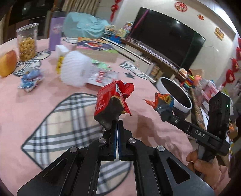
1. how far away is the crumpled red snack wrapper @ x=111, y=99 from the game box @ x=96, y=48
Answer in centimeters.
My estimate is 31.2 centimeters.
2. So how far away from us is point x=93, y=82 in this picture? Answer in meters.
Depth: 0.222 meters.
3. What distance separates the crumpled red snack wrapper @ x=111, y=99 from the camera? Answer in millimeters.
Roughly 107 millimeters from the viewpoint.
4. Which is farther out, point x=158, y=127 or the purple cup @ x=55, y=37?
Looks like the purple cup @ x=55, y=37.
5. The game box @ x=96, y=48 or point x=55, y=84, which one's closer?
The nearer one is point x=55, y=84.
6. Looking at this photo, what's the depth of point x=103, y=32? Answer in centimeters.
I'd say 152.9 centimeters.
